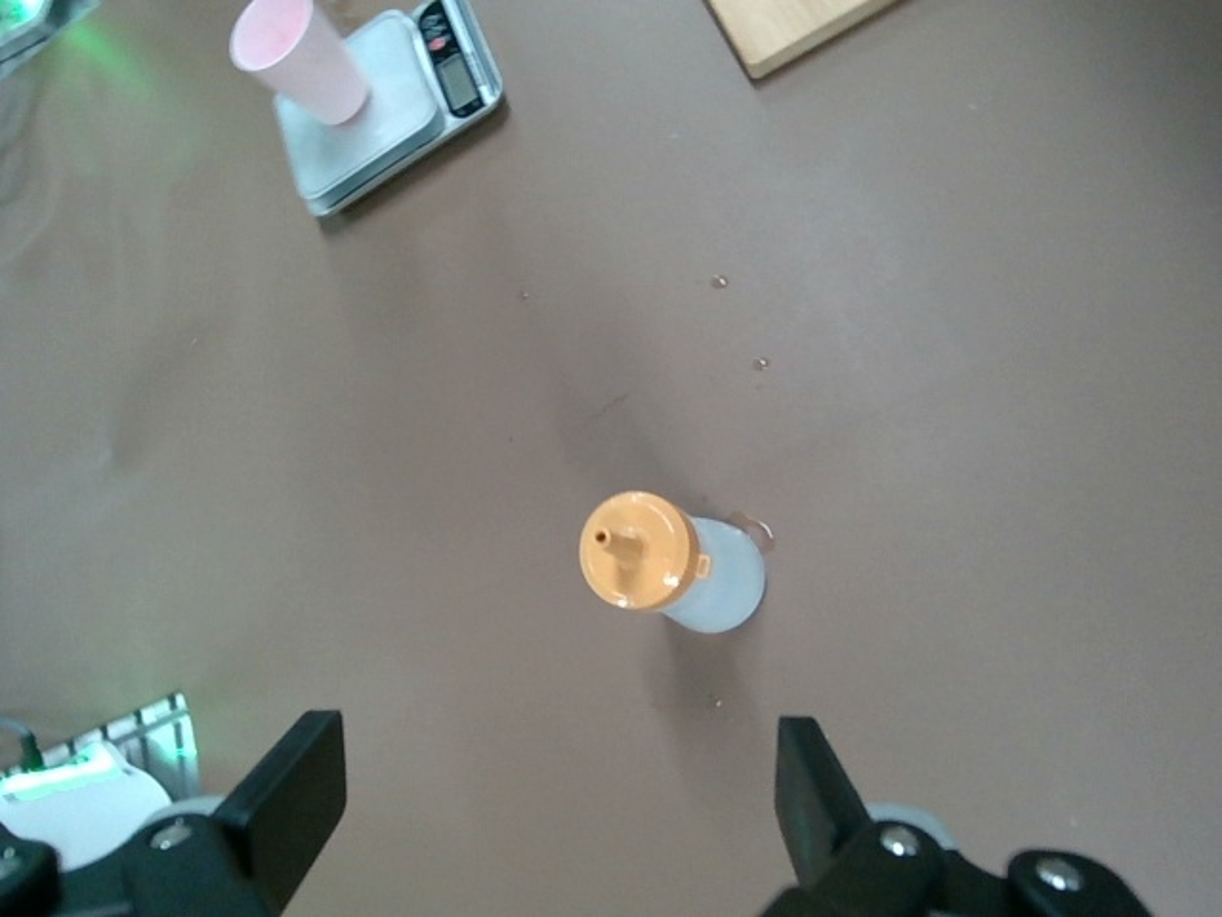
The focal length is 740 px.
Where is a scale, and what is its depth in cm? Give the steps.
Position in the image: (426, 62)
Opposite edges: (289, 158), (482, 34)
Apparent size = √((482 − 289)² + (158 − 34)²) = 229 px
Real size ≈ 20.0 cm
Depth = focal length × real size / apparent size = 740 × 20.0 / 229 = 64.6 cm
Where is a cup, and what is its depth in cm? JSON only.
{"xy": [287, 42], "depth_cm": 55.4}
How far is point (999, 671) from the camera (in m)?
0.409
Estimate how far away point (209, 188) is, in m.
0.735
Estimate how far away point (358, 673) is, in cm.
55.1
